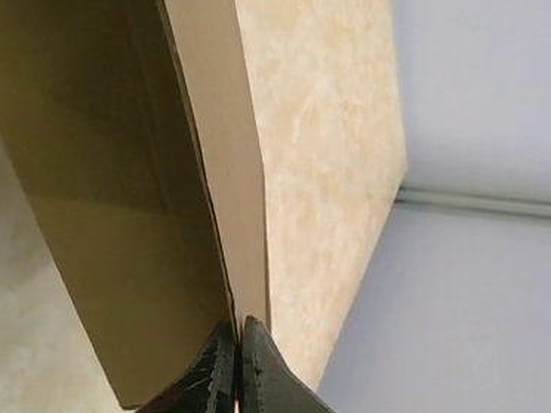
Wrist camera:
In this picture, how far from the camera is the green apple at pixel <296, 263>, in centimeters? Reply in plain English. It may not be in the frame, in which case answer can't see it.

can't see it

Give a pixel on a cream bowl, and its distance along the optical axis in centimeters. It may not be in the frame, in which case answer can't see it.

can't see it

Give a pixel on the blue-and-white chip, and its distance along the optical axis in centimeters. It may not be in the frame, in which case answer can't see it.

can't see it

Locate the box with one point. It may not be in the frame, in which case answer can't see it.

<77, 99>

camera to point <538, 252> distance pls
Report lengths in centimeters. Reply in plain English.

Depth: 80.6 cm.

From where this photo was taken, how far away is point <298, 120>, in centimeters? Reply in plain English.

53.7 cm or so.

